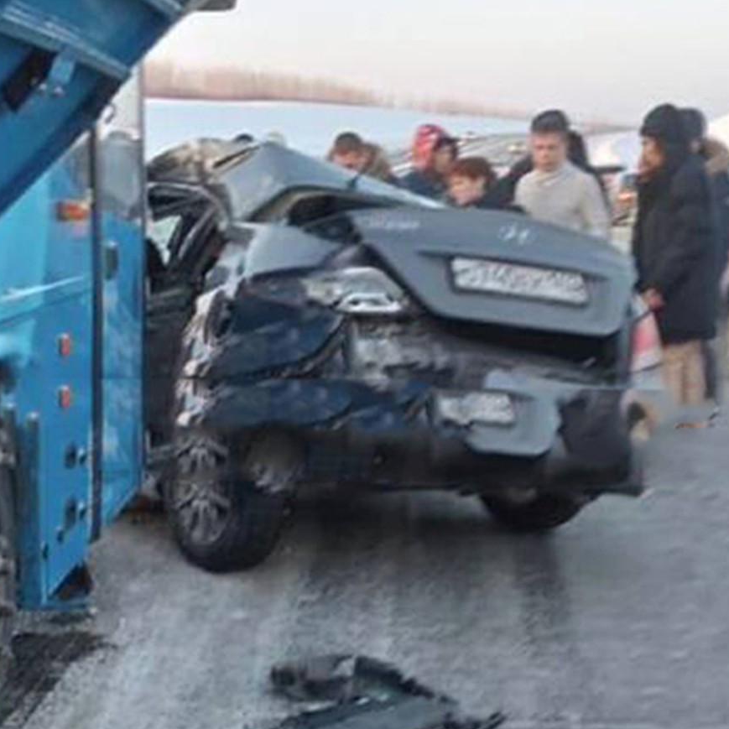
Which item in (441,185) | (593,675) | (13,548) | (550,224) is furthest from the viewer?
(441,185)

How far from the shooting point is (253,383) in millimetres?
5493

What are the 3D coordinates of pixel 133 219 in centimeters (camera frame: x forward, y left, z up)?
(555, 86, 54)

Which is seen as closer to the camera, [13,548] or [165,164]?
[13,548]

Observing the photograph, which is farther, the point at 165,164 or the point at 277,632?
the point at 165,164

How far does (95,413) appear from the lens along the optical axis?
16.0 ft

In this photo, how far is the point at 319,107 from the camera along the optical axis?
1271 cm

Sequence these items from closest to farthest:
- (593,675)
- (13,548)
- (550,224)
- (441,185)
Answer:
(13,548) → (593,675) → (550,224) → (441,185)

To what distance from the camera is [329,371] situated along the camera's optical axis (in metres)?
5.40

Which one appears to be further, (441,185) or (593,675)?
(441,185)

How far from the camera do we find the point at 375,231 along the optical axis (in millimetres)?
5600

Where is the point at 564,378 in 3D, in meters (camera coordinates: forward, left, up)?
(5.57, -0.74, -0.05)

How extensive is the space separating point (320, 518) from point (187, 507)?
3.81ft

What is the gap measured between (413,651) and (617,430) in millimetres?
1173

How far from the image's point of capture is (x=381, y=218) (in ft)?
18.6

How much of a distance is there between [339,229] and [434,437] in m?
0.95

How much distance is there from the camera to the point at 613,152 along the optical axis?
23.2 m

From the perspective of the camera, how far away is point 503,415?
5.40 m

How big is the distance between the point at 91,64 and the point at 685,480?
5.60 metres

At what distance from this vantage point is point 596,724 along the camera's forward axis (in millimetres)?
4473

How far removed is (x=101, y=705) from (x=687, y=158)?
4.99m

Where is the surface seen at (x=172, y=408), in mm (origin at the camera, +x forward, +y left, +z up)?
(6309, 813, -185)

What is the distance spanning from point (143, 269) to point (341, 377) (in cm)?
92
